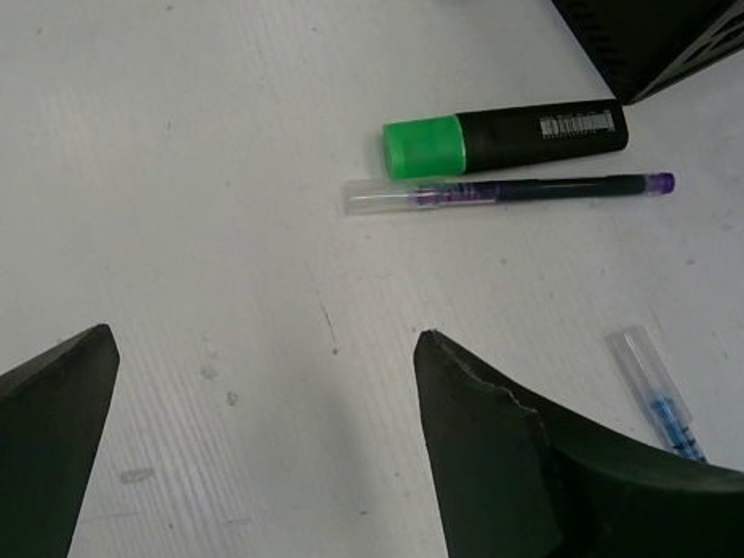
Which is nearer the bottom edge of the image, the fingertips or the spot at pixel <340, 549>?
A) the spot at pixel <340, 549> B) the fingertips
A
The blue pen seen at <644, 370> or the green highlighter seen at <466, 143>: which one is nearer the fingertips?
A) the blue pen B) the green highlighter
B
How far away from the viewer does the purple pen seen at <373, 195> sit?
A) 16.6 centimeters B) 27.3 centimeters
B
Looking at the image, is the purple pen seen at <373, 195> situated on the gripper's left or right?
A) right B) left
A
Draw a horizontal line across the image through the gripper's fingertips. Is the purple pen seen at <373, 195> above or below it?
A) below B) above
B
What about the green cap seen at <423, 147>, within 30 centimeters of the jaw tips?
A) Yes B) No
A
